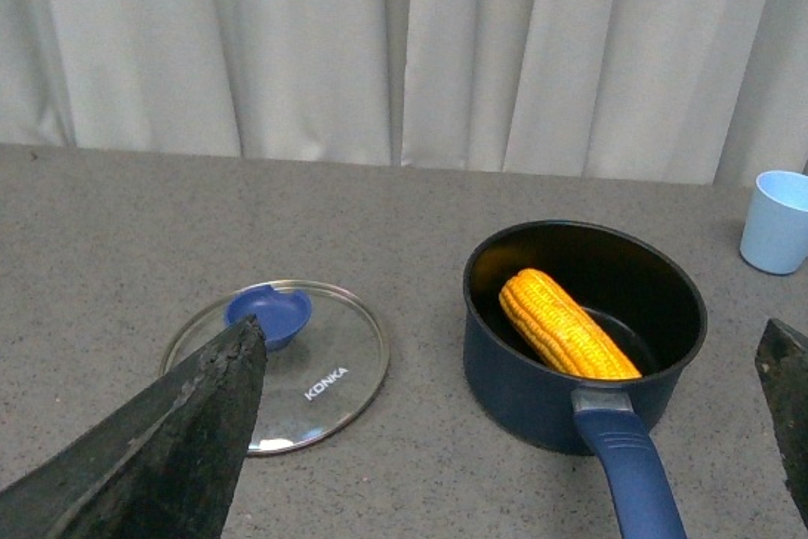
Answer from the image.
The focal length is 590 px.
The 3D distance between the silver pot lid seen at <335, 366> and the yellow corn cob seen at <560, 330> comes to 17.3 centimeters.
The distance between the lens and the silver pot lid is 45.4 centimeters.
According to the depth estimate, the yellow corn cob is 41.8 centimeters from the camera.
